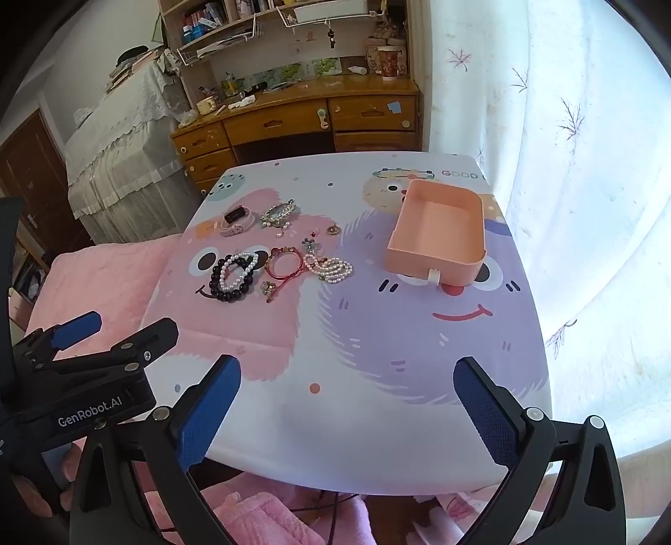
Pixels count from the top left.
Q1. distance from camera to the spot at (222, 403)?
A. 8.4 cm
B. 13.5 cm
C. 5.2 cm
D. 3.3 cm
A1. A. 8.4 cm

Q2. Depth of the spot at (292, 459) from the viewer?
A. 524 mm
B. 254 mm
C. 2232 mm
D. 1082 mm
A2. B. 254 mm

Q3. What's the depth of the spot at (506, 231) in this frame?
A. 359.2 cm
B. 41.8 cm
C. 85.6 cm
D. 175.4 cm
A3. B. 41.8 cm

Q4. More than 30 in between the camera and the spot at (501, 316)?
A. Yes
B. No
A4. B. No

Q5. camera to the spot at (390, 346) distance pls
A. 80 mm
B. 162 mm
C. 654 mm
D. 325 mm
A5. D. 325 mm

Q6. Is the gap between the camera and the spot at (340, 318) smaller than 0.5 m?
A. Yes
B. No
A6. A. Yes

